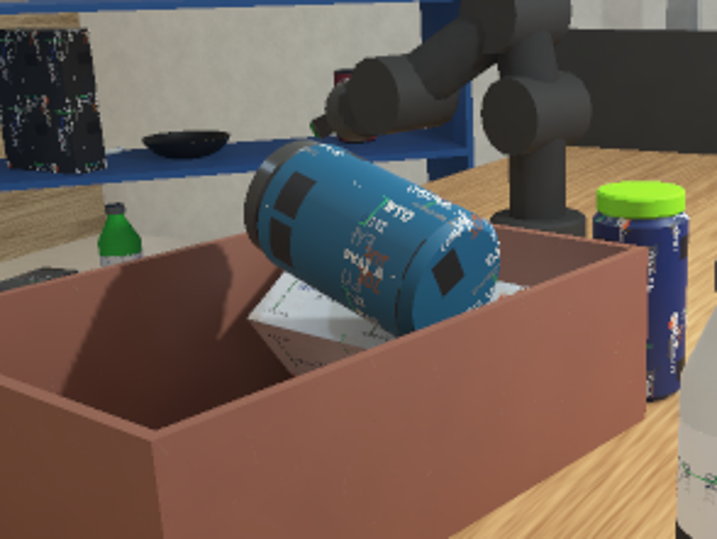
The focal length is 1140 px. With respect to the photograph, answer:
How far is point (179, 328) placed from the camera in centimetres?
78.6

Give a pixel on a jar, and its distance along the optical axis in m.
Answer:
(369, 237), 0.650 m

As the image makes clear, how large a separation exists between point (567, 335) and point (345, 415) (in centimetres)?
18.3

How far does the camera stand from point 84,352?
2.419 feet

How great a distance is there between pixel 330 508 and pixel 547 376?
0.177m

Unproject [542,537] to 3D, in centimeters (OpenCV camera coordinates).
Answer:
(9.9, 14.6, 60.5)

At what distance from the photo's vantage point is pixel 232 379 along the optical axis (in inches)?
32.45

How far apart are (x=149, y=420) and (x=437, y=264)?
0.253 m

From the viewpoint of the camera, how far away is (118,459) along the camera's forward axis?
486 mm

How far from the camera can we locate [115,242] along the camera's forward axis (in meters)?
1.861

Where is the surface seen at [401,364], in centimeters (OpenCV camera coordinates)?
(2.1, 4.7, 56.5)

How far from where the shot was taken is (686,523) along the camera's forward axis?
0.488 meters

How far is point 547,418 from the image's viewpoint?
665 millimetres

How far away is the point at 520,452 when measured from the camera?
25.61 inches
